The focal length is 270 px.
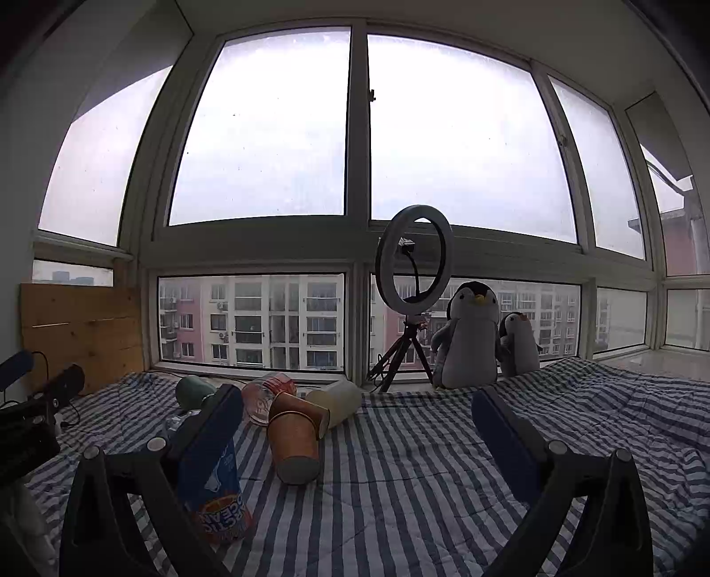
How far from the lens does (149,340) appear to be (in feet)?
2.370

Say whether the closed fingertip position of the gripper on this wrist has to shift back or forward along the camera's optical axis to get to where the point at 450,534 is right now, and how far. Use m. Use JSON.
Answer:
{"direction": "forward", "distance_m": 0.062}

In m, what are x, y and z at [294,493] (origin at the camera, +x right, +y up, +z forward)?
(-0.073, -0.220, 0.266)

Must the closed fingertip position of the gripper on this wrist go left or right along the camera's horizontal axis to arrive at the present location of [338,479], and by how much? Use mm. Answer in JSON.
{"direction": "left", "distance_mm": 23}

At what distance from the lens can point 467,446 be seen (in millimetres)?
370

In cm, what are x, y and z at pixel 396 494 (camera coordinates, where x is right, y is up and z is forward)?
(4.8, -22.2, 26.9)

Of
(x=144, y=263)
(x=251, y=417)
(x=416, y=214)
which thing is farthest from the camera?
(x=144, y=263)

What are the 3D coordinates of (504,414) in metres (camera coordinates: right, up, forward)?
(0.052, -0.037, 0.080)

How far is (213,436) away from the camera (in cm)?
7.8

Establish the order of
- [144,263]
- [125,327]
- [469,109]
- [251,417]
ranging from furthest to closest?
[469,109] > [144,263] > [125,327] > [251,417]

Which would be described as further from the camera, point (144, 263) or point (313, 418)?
point (144, 263)

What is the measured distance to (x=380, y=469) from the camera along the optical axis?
327mm

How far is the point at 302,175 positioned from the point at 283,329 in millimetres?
470

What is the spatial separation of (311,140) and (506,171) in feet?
2.274

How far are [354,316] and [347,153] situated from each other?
1.600 ft

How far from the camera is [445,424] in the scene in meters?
0.454

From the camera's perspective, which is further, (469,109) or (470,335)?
(469,109)

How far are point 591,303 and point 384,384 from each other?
2.948 feet

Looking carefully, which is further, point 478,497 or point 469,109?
point 469,109

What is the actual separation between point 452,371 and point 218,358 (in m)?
0.701

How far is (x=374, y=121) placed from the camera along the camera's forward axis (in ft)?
2.469

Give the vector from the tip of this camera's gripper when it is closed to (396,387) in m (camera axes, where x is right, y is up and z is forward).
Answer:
(0.109, -0.181, 0.595)

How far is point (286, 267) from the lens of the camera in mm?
751

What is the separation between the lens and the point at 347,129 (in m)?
0.729

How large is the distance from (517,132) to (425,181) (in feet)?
1.744

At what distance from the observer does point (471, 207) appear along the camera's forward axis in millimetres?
794

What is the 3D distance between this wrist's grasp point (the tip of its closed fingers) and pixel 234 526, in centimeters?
17.6
